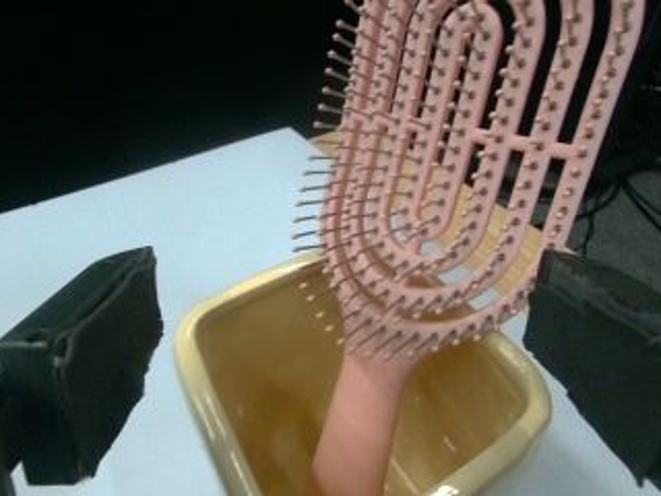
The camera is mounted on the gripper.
How far is the spot at (x=370, y=366) from the cream cup @ (x=199, y=350) in centimeters? A rough figure will do. Digits only. Answer: 5
Please give distance of the spot at (x=494, y=447) from the spot at (x=77, y=54). I need it in centimeters. A rough figure will do. Digits only. Answer: 56
Which one is more distant from the lens: the spot at (x=494, y=447) or the cream cup @ (x=199, y=350)? Answer: cream cup @ (x=199, y=350)
Measure how far the spot at (x=645, y=463) and the spot at (x=226, y=193) are from each other. I need it in centimeters. A rough figure will do. Digits only. Answer: 34
How far off is the spot at (x=226, y=193) from whoever took this picture in centimeters? A rough figure will do. Digits only. Answer: 37
Does the spot at (x=96, y=116) appear deeper in the image than the spot at (x=637, y=457)? Reply YES or NO. Answer: YES
Taking 30cm as the threshold, is the spot at (x=370, y=366) beyond it from the camera? Reply YES or NO. Answer: NO
At what distance from the camera does the spot at (x=645, y=463) appear in centimeters? A rough figure will do. Digits only. Answer: 7
